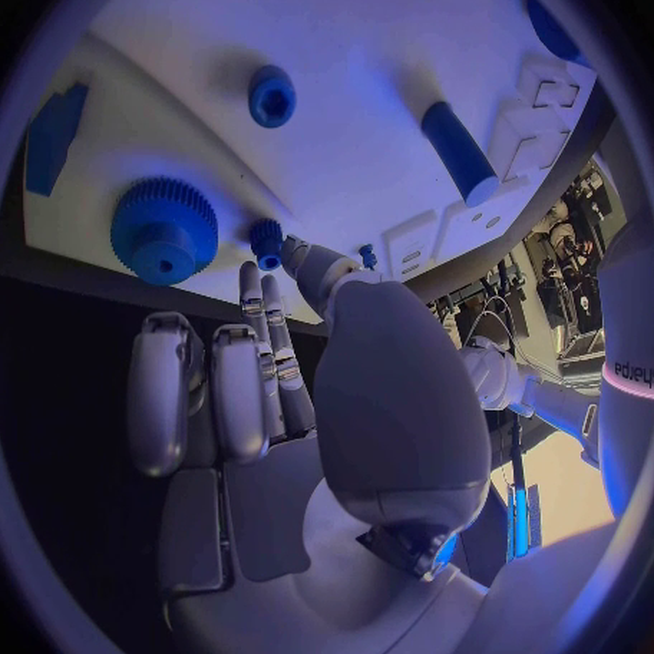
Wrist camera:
> Report the depth value at the surface at (x=484, y=230).
195 millimetres.
> Report the depth value at the surface at (x=297, y=167).
79 millimetres.
> Report the depth value at the surface at (x=382, y=138).
74 millimetres.
> Report the depth value at the surface at (x=385, y=188).
109 millimetres.
> Report the depth value at the surface at (x=357, y=184).
100 millimetres.
> Report the depth value at the surface at (x=207, y=258).
100 millimetres.
